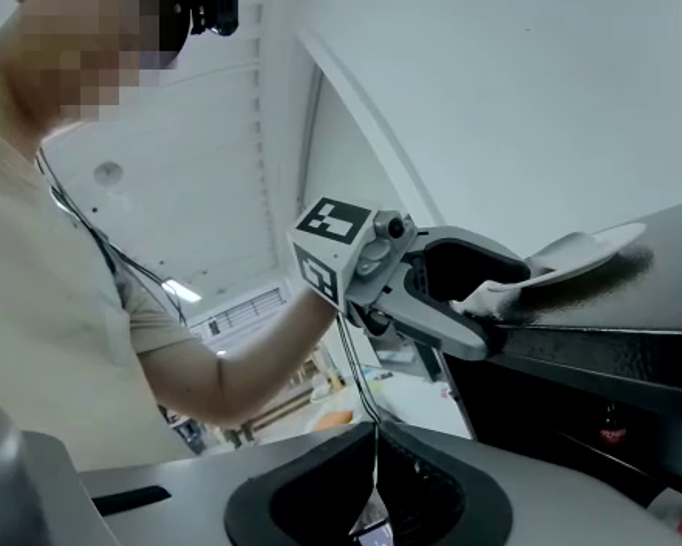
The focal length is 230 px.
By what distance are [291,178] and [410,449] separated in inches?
101.63

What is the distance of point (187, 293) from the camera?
329.0 centimetres

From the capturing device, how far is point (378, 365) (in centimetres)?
248.8

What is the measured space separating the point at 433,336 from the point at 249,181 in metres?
2.822

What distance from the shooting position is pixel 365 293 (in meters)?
0.183

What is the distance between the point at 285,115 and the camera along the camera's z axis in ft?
5.397

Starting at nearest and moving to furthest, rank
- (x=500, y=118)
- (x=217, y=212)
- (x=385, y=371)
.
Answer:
(x=500, y=118)
(x=385, y=371)
(x=217, y=212)

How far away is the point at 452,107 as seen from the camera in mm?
480

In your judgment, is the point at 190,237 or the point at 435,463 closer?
the point at 435,463

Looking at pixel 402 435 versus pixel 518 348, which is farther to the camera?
pixel 518 348

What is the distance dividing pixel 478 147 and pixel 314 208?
0.477 m

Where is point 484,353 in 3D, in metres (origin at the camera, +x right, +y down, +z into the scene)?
(0.090, 0.049, 0.123)

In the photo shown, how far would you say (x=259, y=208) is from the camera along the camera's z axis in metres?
3.038

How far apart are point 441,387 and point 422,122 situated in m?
1.461

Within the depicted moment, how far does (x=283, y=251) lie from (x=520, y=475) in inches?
165.70

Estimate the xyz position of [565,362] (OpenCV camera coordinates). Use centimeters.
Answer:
(9.8, 3.6, 6.9)

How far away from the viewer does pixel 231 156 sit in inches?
82.50

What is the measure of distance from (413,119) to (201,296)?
4.309 metres

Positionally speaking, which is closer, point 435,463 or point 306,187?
point 435,463

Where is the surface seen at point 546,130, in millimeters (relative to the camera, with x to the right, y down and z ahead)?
(359, -281, 306)

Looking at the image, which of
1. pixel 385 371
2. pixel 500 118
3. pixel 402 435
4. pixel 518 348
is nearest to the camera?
pixel 402 435

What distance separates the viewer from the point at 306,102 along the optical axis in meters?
1.558

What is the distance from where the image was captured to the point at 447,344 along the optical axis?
14.0 centimetres
